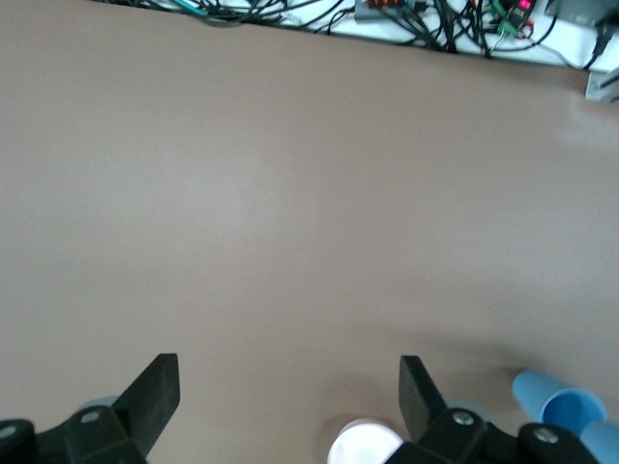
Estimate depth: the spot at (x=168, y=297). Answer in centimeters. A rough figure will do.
The depth is 62 cm.

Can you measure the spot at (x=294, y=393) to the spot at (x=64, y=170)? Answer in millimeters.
Best guess: 535 mm.

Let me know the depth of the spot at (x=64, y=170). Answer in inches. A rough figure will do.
It's roughly 25 in from the lens.

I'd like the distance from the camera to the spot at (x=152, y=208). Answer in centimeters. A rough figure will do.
The camera is 62 cm from the spot at (x=152, y=208).

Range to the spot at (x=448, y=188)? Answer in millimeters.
Its depth is about 585 mm.

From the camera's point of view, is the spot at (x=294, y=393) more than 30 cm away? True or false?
true

